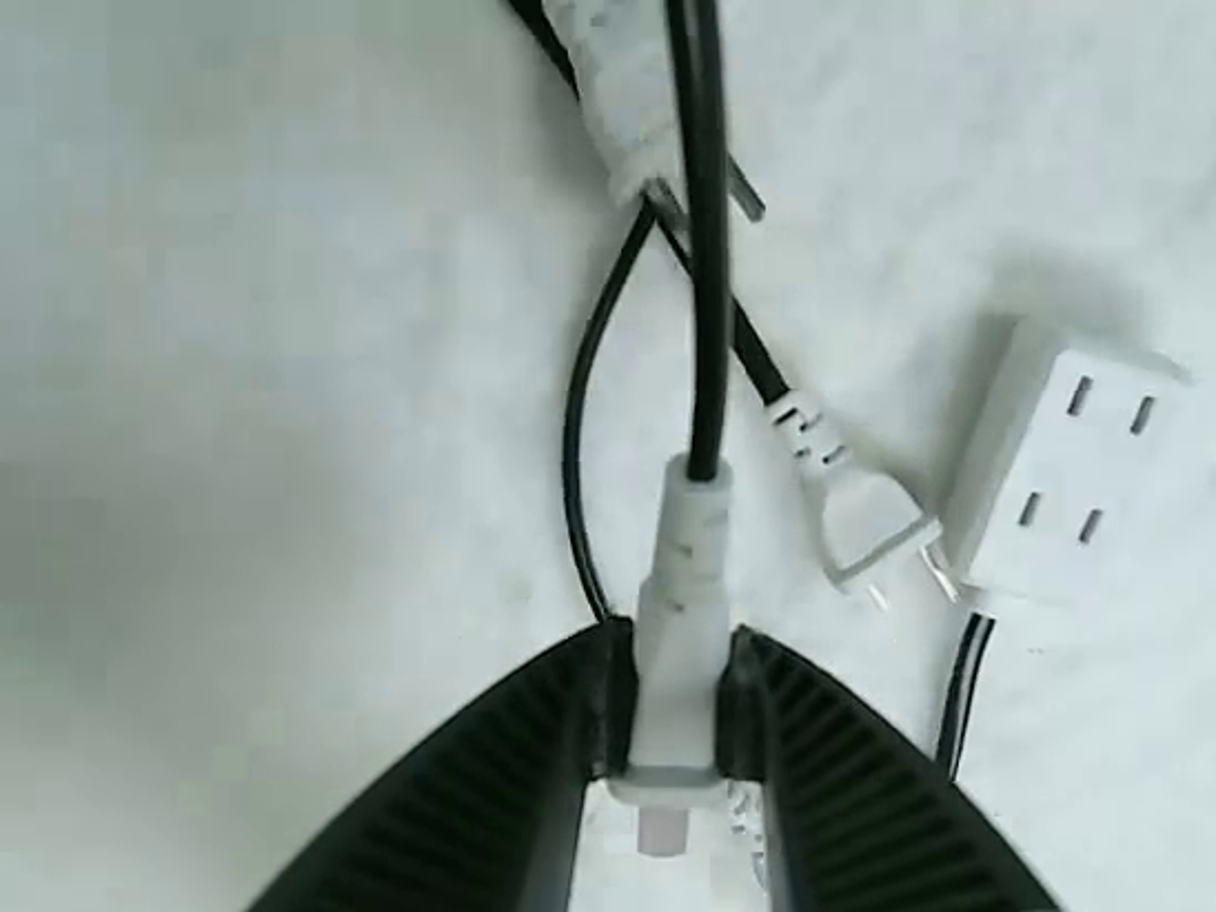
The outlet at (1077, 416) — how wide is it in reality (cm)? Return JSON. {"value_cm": 3.1}
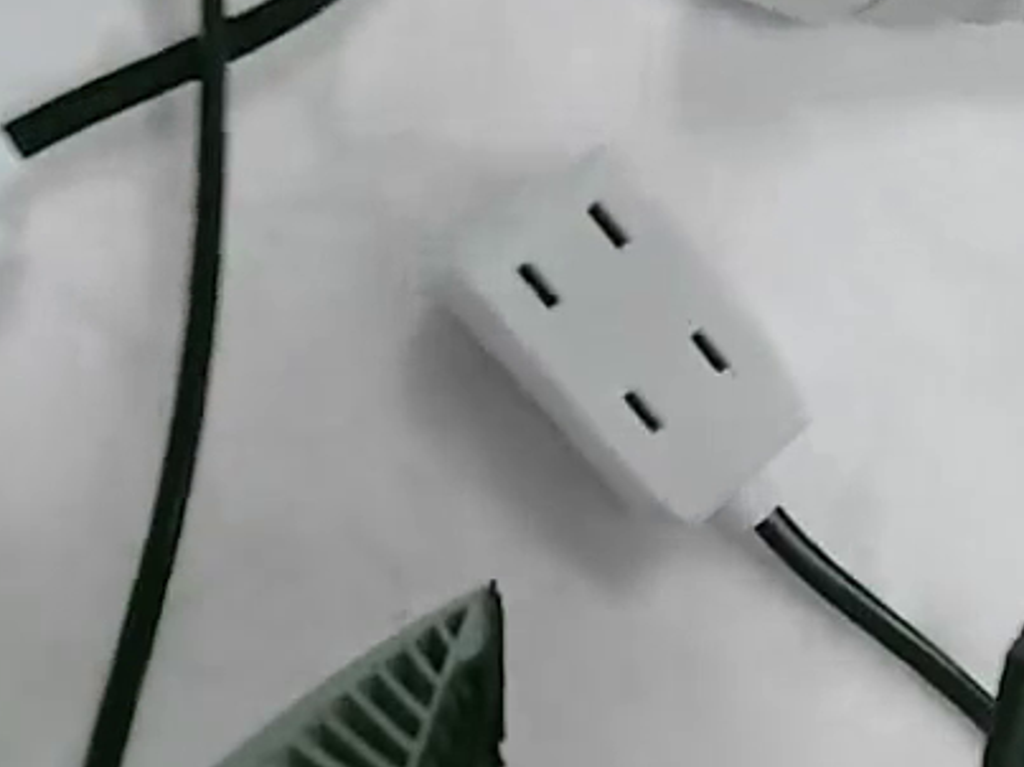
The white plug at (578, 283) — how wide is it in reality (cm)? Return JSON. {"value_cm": 3.1}
